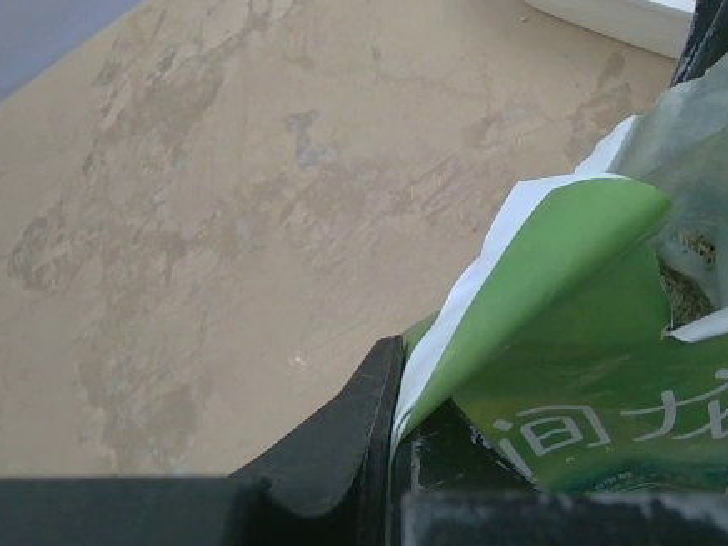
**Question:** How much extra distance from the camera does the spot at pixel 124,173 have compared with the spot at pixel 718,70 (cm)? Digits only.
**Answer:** 40.2

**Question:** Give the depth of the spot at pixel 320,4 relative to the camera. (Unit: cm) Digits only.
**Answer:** 56.4

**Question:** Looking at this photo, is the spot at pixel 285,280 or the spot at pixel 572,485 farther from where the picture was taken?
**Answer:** spot at pixel 285,280

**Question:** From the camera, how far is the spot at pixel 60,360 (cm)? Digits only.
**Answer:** 53.4

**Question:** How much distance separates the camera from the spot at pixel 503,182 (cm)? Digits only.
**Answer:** 44.0

